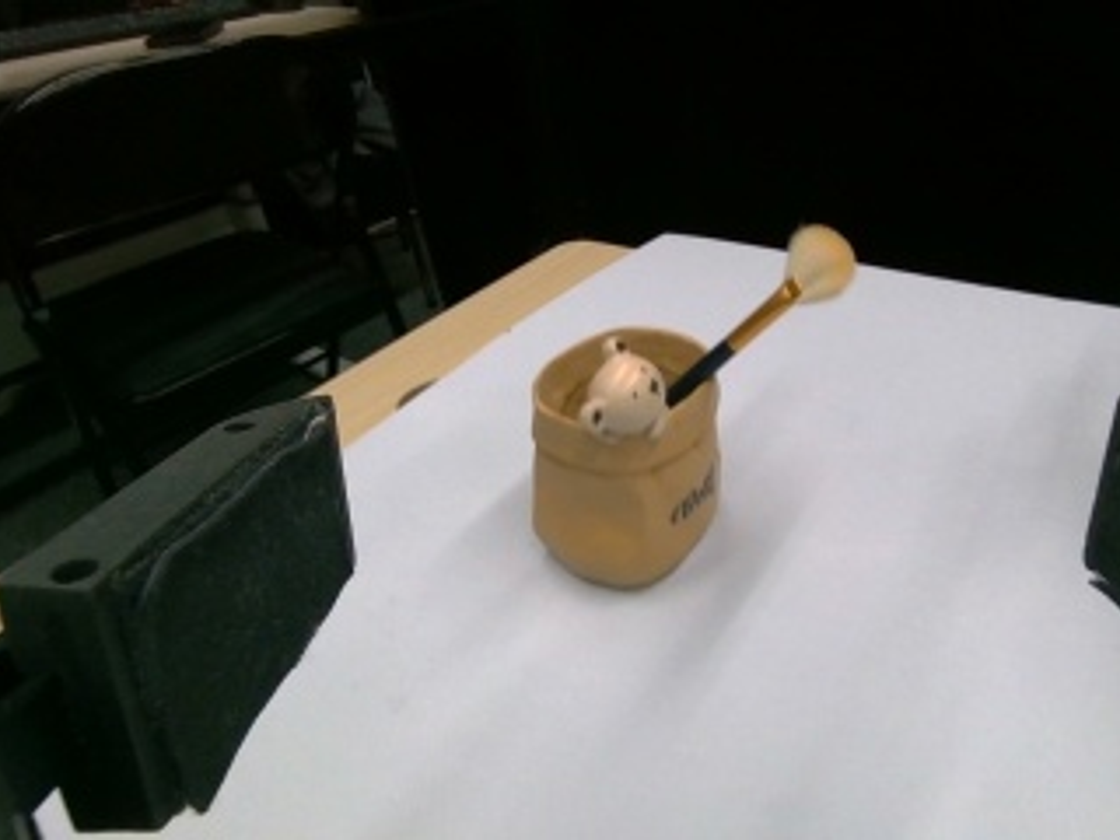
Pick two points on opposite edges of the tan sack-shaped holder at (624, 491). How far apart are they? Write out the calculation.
True span ≈ 7.3 cm
Opposite edges: (537, 458), (719, 458)
Span in the image = 719 - 537 = 182 px
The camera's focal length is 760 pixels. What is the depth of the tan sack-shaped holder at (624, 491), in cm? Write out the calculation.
Distance from the camera = focal length * true span / span in the image = 760 * 7.3 / 182 = 30.5 cm
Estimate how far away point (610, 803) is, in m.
0.239
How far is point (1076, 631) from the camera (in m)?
0.283
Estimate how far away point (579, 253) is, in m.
0.650
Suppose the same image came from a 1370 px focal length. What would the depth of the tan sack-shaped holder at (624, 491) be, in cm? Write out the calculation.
Distance from the camera = focal length * true span / span in the image = 1370 * 7.3 / 182 = 55.0 cm
